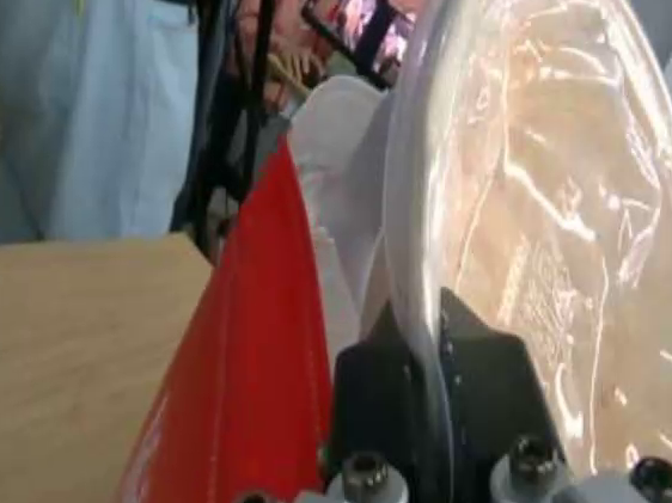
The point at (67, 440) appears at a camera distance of 418 mm.
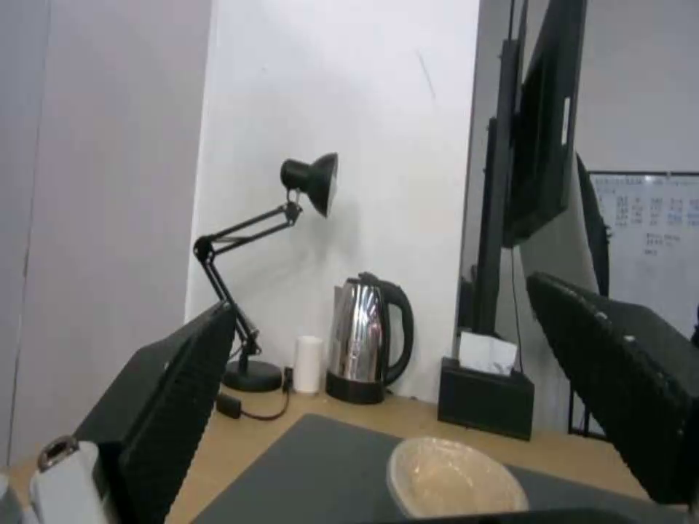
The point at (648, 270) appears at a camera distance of 2290 mm.
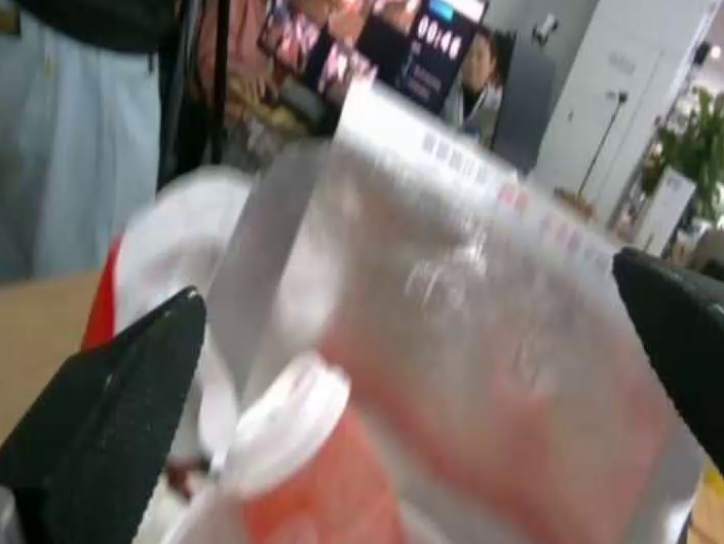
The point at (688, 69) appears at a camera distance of 4087 mm.
